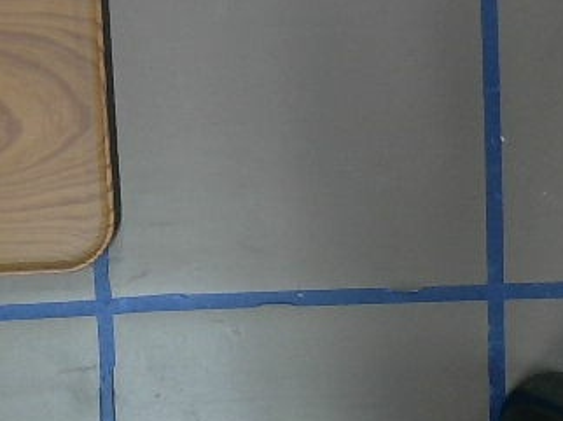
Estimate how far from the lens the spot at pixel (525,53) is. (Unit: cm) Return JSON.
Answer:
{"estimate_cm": 51.5}
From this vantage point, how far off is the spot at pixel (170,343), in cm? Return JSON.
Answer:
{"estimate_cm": 50.3}
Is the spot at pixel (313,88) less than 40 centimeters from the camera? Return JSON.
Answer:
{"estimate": false}
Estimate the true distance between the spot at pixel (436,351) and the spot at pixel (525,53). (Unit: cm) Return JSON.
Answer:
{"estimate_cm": 18.9}
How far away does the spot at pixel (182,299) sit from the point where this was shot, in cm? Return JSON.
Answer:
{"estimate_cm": 50.4}
